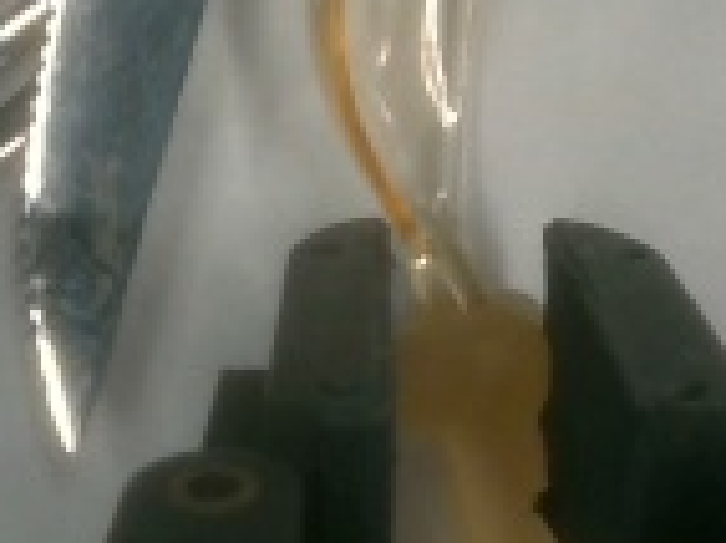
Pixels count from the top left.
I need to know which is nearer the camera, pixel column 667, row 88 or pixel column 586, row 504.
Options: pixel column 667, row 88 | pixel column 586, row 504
pixel column 586, row 504
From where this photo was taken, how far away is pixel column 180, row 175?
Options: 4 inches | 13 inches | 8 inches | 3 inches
4 inches
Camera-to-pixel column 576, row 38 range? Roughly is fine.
5 inches
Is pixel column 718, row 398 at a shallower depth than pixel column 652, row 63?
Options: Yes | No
Yes
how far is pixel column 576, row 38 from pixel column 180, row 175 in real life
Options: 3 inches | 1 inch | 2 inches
2 inches
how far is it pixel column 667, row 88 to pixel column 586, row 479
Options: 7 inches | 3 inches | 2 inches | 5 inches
2 inches
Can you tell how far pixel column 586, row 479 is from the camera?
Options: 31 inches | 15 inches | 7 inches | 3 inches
3 inches
